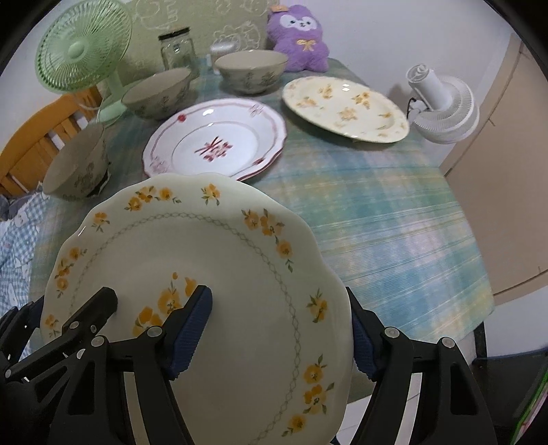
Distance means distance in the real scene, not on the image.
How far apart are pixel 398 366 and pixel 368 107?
38.9cm

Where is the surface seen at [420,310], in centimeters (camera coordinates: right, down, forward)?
(15.3, 7.8, 16.9)

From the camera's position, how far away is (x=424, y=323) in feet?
0.533

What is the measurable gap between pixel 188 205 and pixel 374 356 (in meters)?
0.138

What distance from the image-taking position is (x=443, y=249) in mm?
197

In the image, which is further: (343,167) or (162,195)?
(343,167)

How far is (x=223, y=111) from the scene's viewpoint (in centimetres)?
26.0

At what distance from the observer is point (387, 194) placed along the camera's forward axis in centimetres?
22.7

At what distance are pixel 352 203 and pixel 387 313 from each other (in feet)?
0.404

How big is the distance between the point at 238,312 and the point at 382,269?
0.485 feet

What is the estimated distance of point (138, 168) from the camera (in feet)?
0.801

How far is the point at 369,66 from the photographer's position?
18.89 inches

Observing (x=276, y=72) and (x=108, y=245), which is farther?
(x=276, y=72)

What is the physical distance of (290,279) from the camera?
4.40 inches

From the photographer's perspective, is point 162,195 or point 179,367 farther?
point 162,195

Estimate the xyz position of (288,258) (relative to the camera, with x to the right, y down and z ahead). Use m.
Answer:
(0.009, 0.013, 0.114)

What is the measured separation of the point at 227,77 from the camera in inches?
10.48
